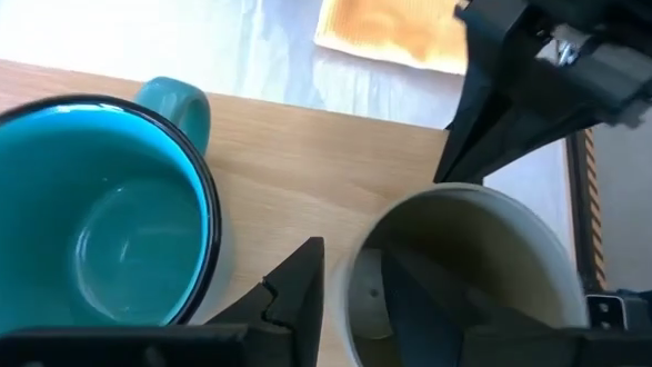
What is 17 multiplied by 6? 102
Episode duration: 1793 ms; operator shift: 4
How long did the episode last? 1793 ms
How far into the scene is the spot at x=310, y=337, counting from the camera? Round it. 3 in.
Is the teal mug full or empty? Empty
Quick one: how much further out is the spot at x=137, y=13 than the point near x=330, y=154? Round it. 8 in.
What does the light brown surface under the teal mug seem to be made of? It seems to be made of wood.
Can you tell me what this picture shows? A black gripper is at a pale cup beside a teal mug with a black rim, with a light wooden surface below and an orange cloth nearby.
